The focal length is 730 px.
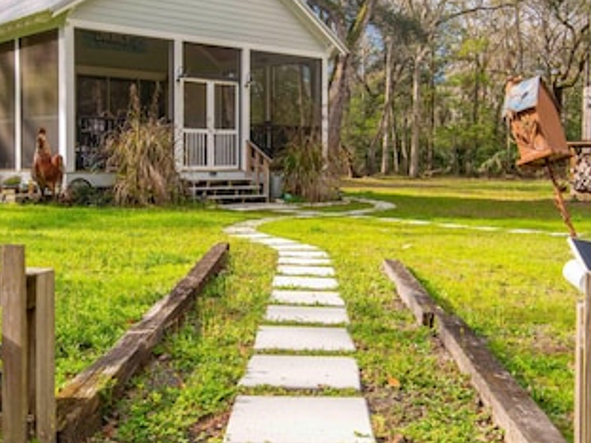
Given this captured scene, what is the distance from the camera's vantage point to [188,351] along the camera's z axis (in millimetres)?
3676

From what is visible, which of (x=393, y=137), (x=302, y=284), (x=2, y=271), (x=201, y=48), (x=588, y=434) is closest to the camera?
(x=588, y=434)

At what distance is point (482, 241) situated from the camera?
8.26 metres

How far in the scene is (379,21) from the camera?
2521 centimetres

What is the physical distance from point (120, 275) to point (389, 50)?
25746mm

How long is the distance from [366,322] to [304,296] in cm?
82

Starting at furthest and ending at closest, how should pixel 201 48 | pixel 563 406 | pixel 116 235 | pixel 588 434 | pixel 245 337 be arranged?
pixel 201 48 > pixel 116 235 > pixel 245 337 > pixel 563 406 > pixel 588 434

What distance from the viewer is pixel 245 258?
677 cm

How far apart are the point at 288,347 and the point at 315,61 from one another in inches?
499

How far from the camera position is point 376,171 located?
108 ft

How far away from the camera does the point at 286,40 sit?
15.2 meters

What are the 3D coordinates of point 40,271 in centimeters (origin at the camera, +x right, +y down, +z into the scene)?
(-81, 16, 232)

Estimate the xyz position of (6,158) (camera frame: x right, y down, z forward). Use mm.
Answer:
(-5640, -1250, 14102)

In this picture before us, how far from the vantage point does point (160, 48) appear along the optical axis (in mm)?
15807

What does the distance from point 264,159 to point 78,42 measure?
475 centimetres

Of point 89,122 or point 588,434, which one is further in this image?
point 89,122

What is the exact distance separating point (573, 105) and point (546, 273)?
28552mm

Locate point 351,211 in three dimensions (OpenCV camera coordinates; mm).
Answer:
(949, -188, 12339)

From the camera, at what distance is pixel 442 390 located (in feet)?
10.5

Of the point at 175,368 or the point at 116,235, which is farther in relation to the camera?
the point at 116,235

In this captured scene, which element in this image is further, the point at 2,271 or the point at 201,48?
the point at 201,48

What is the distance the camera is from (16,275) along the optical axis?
2.27m

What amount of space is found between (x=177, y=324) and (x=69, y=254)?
9.27 ft
